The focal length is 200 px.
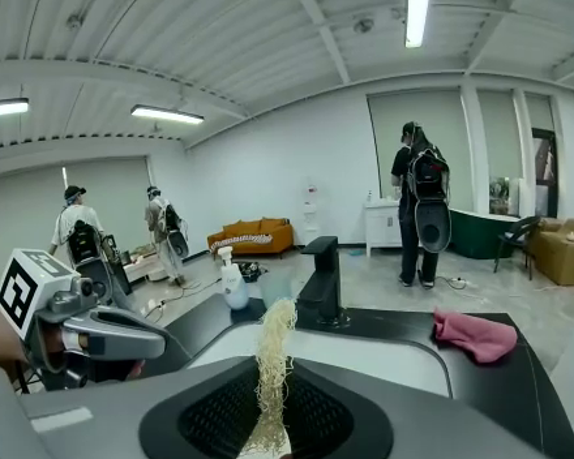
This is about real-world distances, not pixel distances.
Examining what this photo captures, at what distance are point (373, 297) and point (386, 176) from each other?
7.216 ft

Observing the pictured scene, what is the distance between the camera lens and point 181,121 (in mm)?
3517

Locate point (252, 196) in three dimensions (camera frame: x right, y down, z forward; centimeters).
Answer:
(-71.1, -70.0, 408.1)

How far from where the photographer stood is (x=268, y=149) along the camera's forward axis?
377.2 cm

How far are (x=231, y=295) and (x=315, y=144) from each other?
11.357ft

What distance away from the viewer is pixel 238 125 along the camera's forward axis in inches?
154.49

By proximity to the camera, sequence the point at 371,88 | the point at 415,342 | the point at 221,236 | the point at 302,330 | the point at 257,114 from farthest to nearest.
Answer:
the point at 221,236
the point at 257,114
the point at 371,88
the point at 302,330
the point at 415,342

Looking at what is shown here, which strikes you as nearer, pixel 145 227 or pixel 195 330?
pixel 195 330

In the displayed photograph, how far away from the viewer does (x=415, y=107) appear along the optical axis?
2.749 m

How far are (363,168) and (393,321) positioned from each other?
129.22 inches

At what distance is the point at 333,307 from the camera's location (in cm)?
37.8

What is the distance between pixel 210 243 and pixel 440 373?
4.294 metres

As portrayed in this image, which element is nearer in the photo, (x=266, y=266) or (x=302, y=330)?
(x=302, y=330)

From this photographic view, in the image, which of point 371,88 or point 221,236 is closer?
point 371,88

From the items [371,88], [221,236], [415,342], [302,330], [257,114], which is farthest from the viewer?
[221,236]

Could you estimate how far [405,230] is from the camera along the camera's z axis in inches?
72.28

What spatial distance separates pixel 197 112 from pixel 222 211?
84.39 inches

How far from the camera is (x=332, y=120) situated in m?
3.252

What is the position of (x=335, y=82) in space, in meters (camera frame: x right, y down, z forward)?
(0.808, -2.412, 2.905)

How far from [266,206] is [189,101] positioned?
2.304 meters

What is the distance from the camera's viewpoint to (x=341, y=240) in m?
3.543

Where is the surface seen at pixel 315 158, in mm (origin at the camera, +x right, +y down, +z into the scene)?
(498, -1266, 3477)

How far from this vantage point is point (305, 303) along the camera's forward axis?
0.277m
